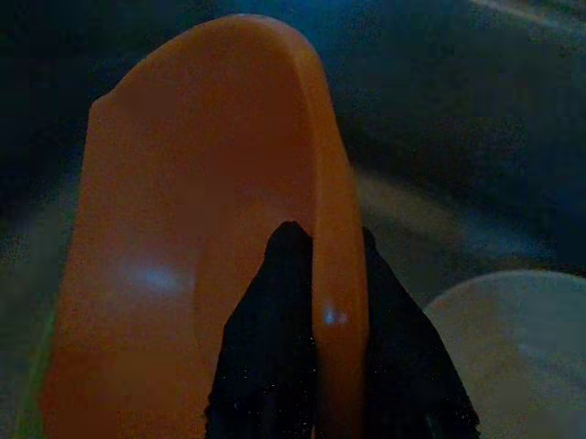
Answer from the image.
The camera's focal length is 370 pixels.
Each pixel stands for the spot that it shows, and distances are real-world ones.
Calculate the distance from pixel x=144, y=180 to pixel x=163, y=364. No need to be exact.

9 cm.

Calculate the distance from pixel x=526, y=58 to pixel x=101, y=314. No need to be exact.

29 cm.

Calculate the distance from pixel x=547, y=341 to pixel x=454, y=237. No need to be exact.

10 cm.

